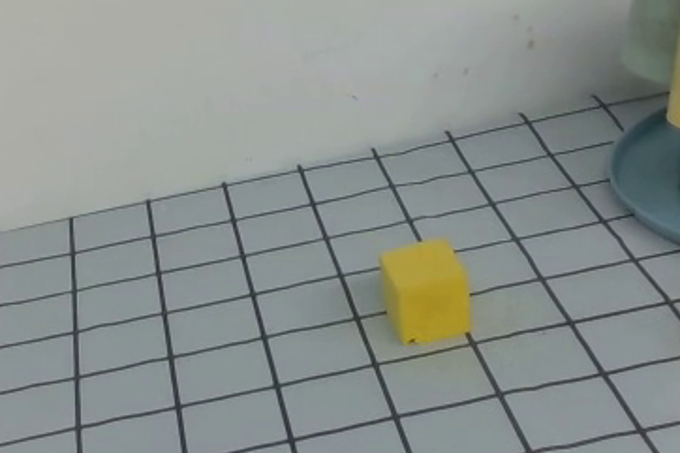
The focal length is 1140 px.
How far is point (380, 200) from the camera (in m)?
0.665
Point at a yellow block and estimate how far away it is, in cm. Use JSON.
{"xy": [427, 296], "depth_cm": 53.4}
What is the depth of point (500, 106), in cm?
72.1
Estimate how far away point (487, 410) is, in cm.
50.6
